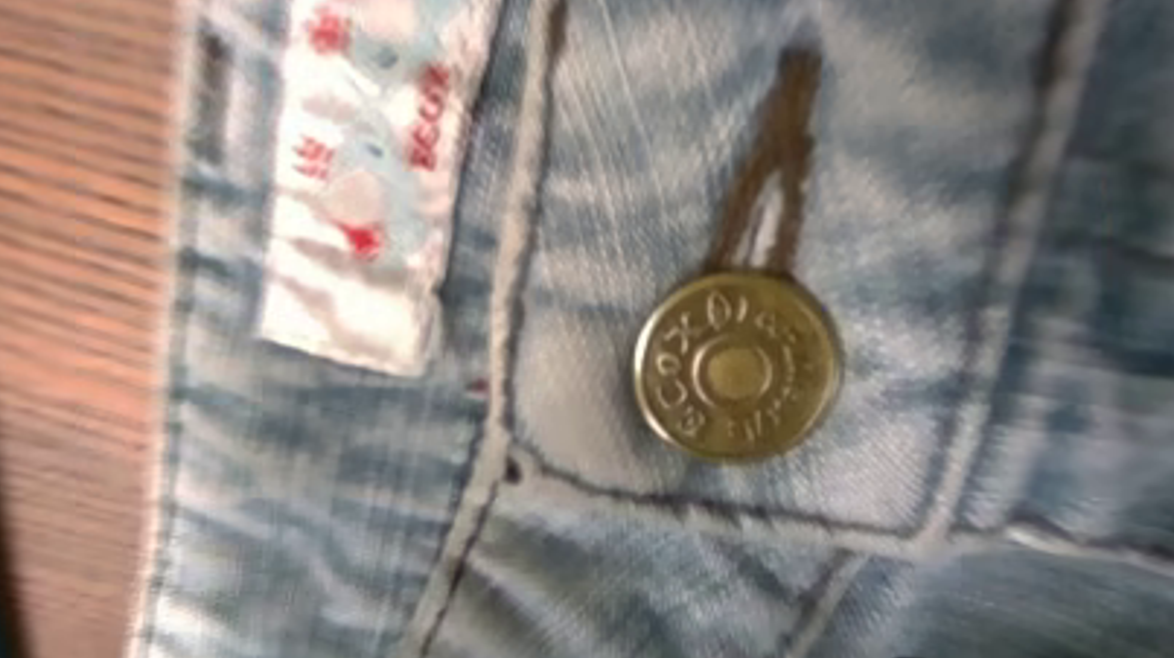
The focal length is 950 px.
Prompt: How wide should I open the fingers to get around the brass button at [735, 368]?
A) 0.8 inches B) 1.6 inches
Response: A

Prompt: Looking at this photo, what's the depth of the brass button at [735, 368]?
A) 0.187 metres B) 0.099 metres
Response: B

